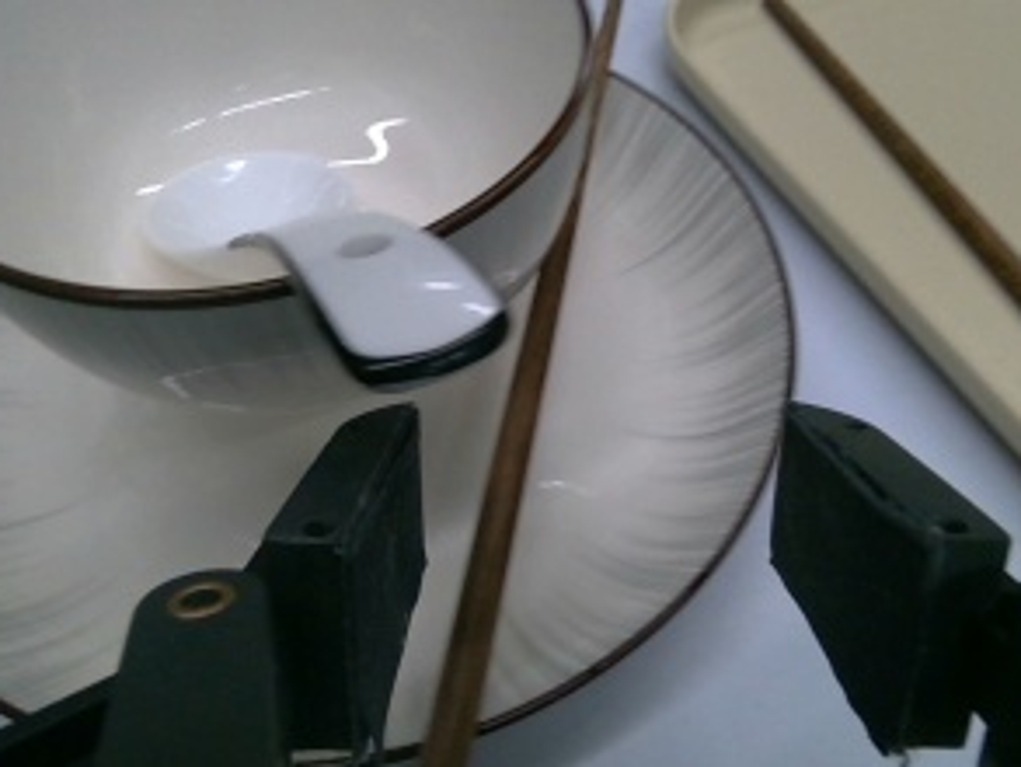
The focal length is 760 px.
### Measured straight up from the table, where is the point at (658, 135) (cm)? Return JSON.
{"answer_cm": 2.7}

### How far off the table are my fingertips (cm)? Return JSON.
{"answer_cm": 4.4}

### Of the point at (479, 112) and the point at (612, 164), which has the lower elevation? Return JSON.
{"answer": "point at (612, 164)"}

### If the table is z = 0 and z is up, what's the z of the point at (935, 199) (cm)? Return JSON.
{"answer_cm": 0.0}

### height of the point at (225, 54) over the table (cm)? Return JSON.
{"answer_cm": 4.5}

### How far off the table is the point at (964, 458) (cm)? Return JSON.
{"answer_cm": 0.0}

